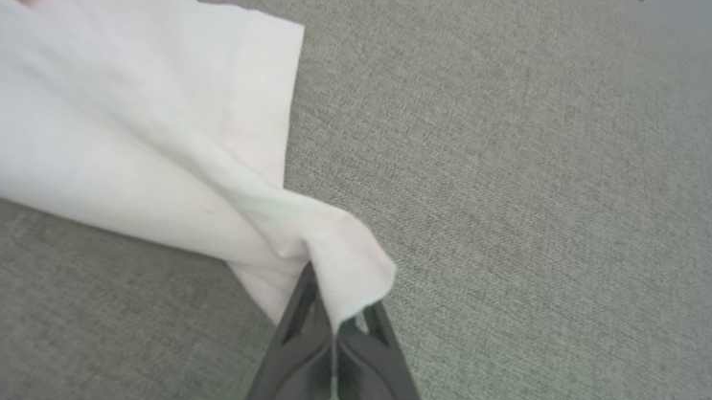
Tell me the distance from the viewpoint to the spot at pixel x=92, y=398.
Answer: 3.8 inches
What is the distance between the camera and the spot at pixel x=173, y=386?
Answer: 4.1 inches
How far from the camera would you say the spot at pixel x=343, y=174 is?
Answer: 5.7 inches
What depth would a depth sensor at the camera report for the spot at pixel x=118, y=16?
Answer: 4.9 inches
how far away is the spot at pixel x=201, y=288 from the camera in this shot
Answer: 4.5 inches
